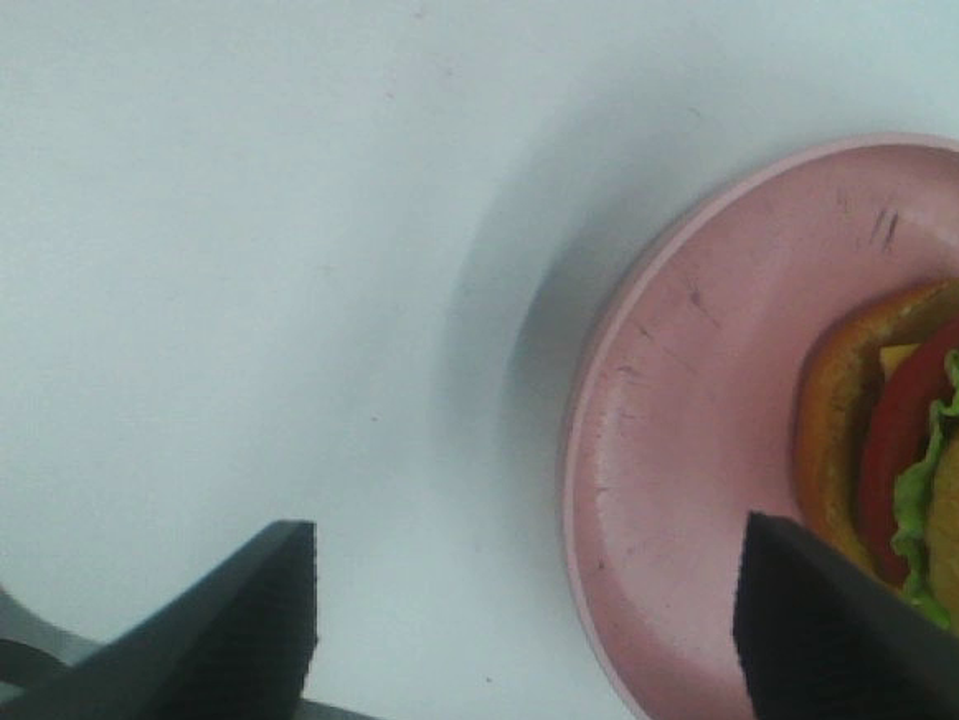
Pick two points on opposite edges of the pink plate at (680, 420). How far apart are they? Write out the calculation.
Real span: about 18.7 cm
Opposite edges: (616, 687), (914, 135)
Span in pixels = sqrt((914 - 616)^2 + (687 - 135)^2) = 627 px
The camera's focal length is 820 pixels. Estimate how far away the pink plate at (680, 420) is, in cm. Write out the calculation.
Depth = focal length * real span / span in pixels = 820 * 18.7 / 627 = 24.5 cm
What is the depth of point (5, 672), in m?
0.22
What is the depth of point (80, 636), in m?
0.22
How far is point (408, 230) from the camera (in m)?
0.24
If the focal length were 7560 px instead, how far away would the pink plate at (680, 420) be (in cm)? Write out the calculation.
Depth = focal length * real span / span in pixels = 7560 * 18.7 / 627 = 225.5 cm
